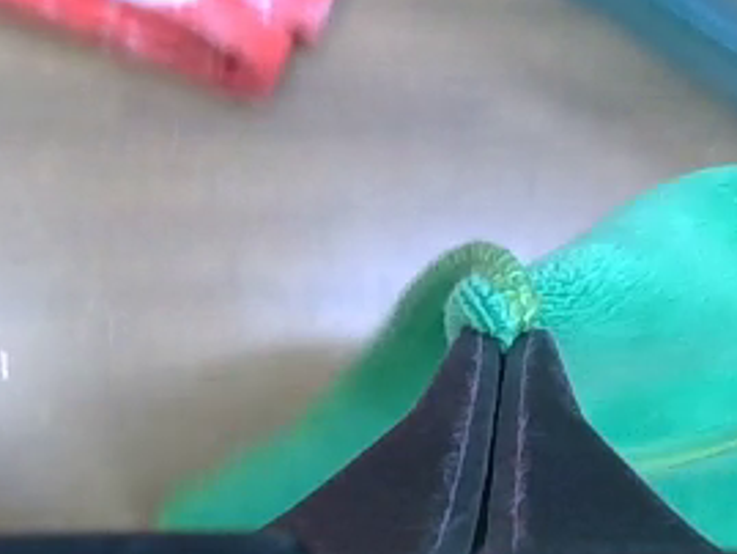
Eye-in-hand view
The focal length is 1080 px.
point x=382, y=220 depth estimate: 451 mm.
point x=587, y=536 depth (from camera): 78 mm.
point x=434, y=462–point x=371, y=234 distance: 354 mm.
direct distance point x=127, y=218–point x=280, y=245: 58 mm.
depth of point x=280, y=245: 438 mm.
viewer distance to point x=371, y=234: 449 mm.
